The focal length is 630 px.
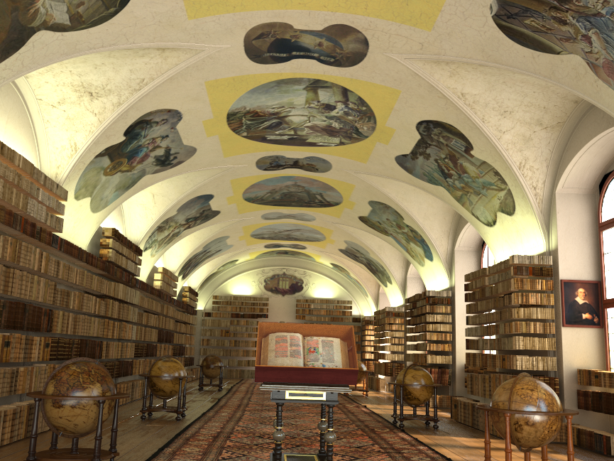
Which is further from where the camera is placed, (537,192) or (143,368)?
(143,368)

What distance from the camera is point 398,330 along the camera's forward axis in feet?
96.7

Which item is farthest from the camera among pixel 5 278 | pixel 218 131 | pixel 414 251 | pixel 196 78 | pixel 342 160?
pixel 414 251

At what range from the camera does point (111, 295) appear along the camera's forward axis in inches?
678

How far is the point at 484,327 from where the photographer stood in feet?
50.1

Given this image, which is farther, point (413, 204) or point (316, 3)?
point (413, 204)

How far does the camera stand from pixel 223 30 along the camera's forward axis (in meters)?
11.5

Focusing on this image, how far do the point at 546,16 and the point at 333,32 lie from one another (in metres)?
3.88

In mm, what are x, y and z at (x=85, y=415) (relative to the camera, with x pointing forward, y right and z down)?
(7702, -2730, 2283)

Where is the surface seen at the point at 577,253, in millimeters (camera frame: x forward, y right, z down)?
(13661, 5824, 490)

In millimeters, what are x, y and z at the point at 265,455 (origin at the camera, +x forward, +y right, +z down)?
(9675, -635, 3467)

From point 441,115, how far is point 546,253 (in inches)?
152

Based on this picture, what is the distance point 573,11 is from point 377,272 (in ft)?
76.3

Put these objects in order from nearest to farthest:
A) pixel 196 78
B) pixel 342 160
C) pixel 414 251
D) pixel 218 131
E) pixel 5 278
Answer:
1. pixel 5 278
2. pixel 196 78
3. pixel 218 131
4. pixel 342 160
5. pixel 414 251

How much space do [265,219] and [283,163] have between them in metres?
8.44

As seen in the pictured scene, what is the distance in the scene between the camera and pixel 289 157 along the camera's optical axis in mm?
19362

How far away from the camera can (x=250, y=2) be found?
35.2 ft

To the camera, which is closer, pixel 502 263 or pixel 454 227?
pixel 502 263

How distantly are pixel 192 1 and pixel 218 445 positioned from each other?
7.39 meters

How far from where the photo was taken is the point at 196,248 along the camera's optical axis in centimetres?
2872

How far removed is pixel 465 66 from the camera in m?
12.0

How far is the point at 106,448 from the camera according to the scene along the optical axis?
9925 millimetres

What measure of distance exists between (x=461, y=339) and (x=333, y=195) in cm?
683
